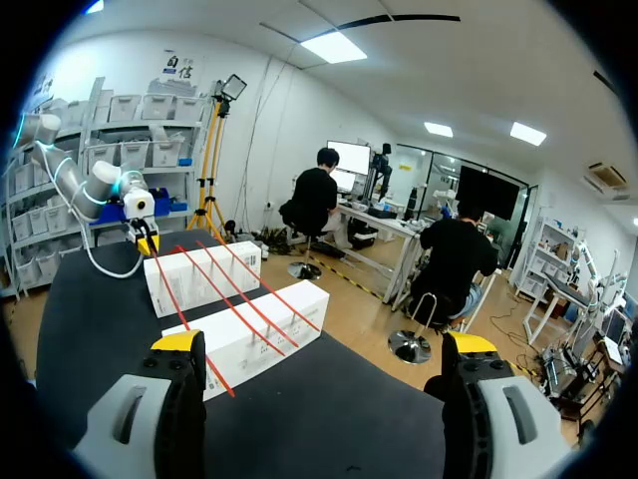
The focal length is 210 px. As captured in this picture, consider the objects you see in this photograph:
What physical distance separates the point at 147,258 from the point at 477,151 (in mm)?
5652

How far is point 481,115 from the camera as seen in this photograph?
2039mm

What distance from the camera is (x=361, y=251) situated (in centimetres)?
319.3

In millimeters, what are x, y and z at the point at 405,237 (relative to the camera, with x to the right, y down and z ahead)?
(675, -58, 1669)

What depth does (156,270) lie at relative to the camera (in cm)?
30.1

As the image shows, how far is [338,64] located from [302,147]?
145.9 cm

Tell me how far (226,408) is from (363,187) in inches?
125.92

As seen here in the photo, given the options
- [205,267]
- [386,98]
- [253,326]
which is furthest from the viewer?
[386,98]

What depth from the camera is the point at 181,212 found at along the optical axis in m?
1.586

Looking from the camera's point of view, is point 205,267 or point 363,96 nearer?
point 205,267

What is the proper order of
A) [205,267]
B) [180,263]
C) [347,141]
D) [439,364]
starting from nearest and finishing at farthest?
[180,263]
[205,267]
[439,364]
[347,141]

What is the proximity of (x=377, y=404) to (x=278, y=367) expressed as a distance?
18.0 centimetres

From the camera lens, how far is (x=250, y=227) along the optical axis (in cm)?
290.4

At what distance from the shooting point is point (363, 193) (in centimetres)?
315.6

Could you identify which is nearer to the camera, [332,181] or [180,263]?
[180,263]

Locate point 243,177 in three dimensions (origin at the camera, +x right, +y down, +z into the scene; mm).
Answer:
(-1062, -879, 2533)

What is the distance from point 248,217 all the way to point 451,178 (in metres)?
4.920

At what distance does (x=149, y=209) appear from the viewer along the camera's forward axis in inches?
15.12

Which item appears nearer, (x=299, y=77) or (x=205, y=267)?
(x=205, y=267)

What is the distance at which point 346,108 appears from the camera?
3.457 m

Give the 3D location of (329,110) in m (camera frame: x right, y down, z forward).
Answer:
(0.090, -2.351, 3.173)

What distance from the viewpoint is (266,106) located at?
7.650ft

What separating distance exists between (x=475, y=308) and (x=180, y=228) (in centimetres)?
300.7
